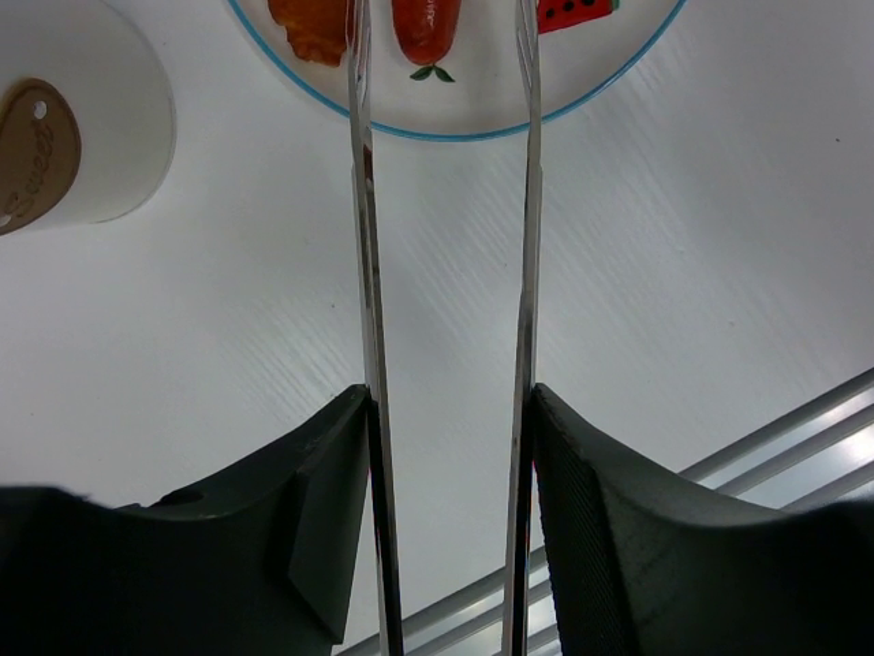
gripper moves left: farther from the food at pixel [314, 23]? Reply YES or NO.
NO

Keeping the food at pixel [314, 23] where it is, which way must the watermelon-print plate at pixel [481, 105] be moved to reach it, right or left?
Left

